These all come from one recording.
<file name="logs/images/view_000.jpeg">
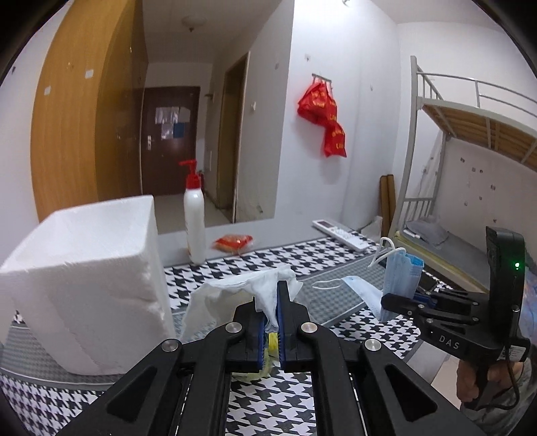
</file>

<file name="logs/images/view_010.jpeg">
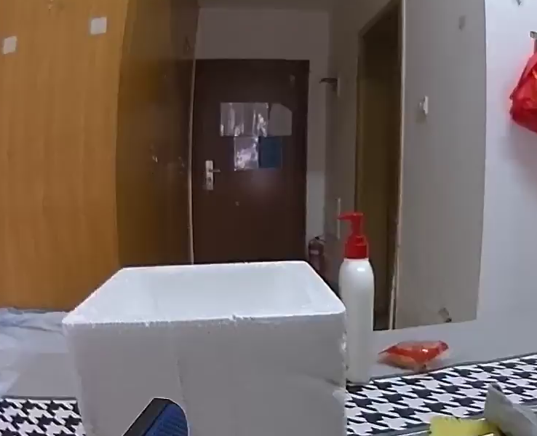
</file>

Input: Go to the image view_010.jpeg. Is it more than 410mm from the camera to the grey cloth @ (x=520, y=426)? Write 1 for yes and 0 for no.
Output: 0
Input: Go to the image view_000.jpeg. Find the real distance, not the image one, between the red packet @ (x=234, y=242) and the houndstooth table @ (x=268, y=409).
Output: 341mm
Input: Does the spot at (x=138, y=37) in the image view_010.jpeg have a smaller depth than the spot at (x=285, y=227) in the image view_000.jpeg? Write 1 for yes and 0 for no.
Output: 0
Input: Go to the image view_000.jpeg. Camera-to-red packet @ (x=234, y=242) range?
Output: 446mm
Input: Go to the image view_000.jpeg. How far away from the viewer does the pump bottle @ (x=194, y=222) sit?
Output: 356mm
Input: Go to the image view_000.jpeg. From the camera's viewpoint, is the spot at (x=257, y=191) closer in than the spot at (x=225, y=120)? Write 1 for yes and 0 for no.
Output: 1
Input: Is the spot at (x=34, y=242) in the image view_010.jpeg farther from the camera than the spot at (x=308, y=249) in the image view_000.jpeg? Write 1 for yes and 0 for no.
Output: 1
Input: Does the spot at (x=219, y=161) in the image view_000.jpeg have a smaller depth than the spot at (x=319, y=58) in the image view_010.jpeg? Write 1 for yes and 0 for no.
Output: 1
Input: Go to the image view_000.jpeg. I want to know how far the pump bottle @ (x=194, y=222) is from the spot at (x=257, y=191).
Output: 1448mm
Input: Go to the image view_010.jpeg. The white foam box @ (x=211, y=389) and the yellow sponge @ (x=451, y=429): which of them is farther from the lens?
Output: The yellow sponge
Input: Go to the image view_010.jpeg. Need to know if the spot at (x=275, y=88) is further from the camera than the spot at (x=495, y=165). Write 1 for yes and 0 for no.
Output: 1
